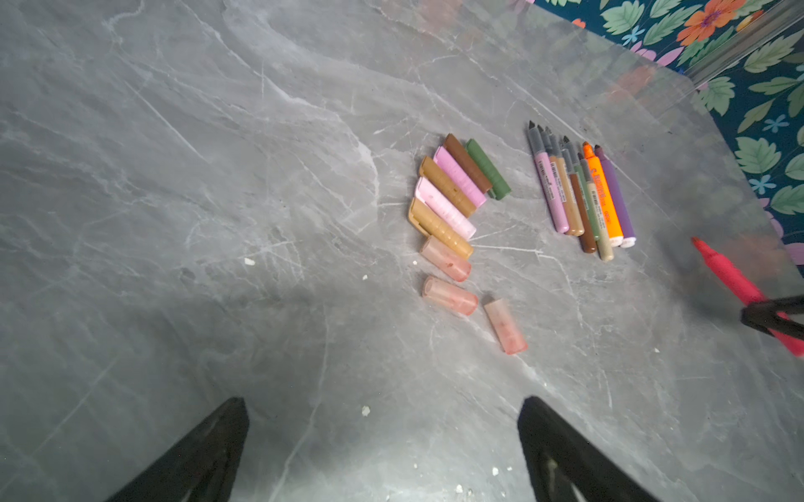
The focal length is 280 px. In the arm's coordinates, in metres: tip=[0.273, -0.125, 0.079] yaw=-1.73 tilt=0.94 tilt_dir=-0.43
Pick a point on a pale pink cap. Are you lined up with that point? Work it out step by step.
Pale pink cap: pixel (439, 291)
Going straight down, the gripper lands at: (338, 406)
Offset right in the image ≈ 0.062 m
Offset up in the image ≈ 0.063 m
Image right, in the arm's axes = (cos(yaw), sin(yaw)) = (cos(-1.73), sin(-1.73)) = (-0.159, -0.987)
Image up, in the arm's axes = (-sin(yaw), cos(yaw)) = (0.987, -0.159)
Move = offset right × image right + offset up × image up = 0.062 × (-0.159, -0.987) + 0.063 × (0.987, -0.159) = (0.052, -0.071) m
Goal = tip + move = (0.273, -0.125) + (0.052, -0.071) = (0.325, -0.196) m
Distance to move = √(0.052² + (-0.071)²) = 0.088 m
Lined up (within 0.02 m)? 0.088 ≥ 0.02, so no
